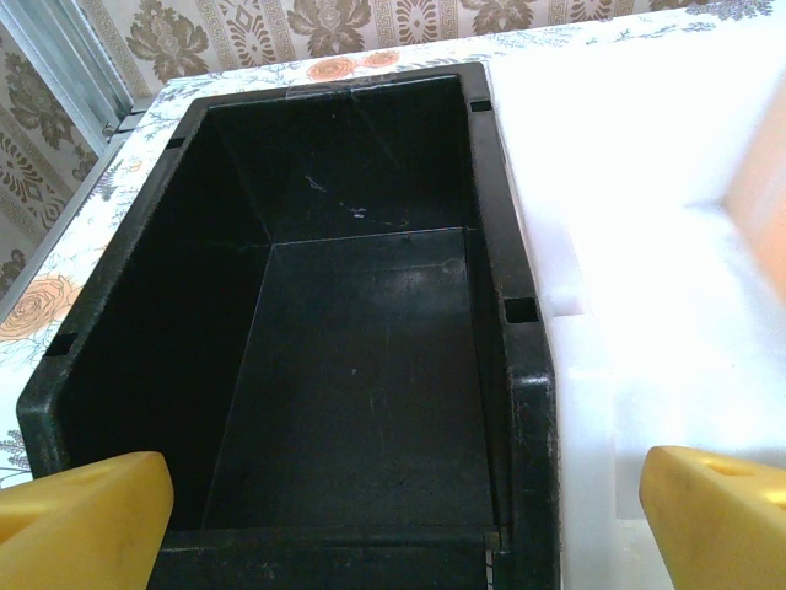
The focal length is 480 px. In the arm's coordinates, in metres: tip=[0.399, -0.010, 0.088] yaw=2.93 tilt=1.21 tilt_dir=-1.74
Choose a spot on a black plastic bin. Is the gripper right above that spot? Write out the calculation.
Black plastic bin: pixel (303, 320)
Spot straight below the gripper: (419, 511)
Offset right in the image: about -0.053 m
Offset up in the image: about 0.100 m
Image right, in the arm's axes = (cos(yaw), sin(yaw)) = (cos(2.93), sin(2.93)) = (-0.978, 0.210)
Image up, in the arm's axes = (-sin(yaw), cos(yaw)) = (-0.210, -0.978)
Move = offset right * image right + offset up * image up = -0.053 * (-0.978, 0.210) + 0.100 * (-0.210, -0.978) = (0.031, -0.109) m
Goal = tip + move = (0.399, -0.010) + (0.031, -0.109) = (0.430, -0.119) m
Distance to move = sqrt(0.031^2 + (-0.109)^2) = 0.113 m
Lined up (within 0.02 m)? 0.113 >= 0.02, so no
